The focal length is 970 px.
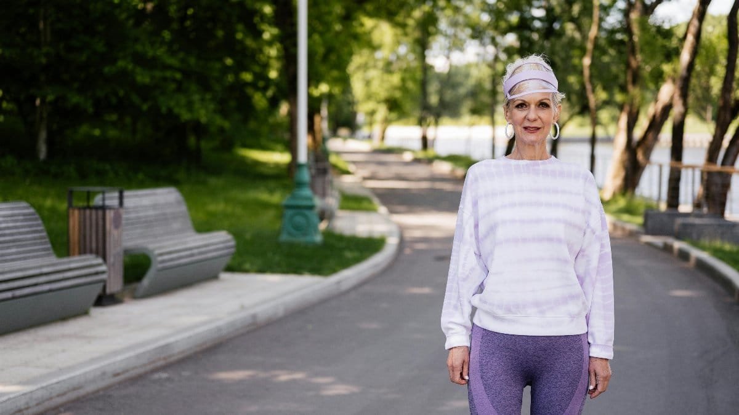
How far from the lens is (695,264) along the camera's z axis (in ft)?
44.8

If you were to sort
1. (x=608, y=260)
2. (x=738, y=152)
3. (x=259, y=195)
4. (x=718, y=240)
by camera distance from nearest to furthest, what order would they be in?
1. (x=608, y=260)
2. (x=718, y=240)
3. (x=738, y=152)
4. (x=259, y=195)

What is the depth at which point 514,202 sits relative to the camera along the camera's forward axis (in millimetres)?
3076

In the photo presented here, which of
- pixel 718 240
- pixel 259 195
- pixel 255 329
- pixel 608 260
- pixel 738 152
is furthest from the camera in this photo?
pixel 259 195

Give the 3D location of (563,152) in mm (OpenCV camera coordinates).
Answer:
(14784, -4184, 73688)

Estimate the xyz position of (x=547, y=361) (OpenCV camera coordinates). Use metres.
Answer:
(0.56, 0.49, 3.05)

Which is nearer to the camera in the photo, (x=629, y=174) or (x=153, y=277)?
(x=153, y=277)

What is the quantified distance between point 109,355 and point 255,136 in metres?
23.1

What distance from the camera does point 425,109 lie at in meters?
58.3

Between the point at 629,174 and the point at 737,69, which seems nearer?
the point at 737,69

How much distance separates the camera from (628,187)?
79.5 ft

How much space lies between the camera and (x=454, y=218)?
70.9 ft

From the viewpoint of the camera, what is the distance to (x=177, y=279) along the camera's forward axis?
10031mm

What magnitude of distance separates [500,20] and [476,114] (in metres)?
12.7

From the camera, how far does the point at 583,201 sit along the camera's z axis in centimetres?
311

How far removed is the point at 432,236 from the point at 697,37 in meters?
6.22

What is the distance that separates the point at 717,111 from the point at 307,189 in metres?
9.67

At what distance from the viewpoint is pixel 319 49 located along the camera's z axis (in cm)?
2781

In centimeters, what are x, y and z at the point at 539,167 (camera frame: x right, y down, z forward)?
(55, -13, 312)

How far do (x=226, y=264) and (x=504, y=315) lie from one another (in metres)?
8.56

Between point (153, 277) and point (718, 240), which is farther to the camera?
point (718, 240)

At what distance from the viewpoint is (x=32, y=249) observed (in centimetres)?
832

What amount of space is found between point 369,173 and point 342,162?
22.4 ft
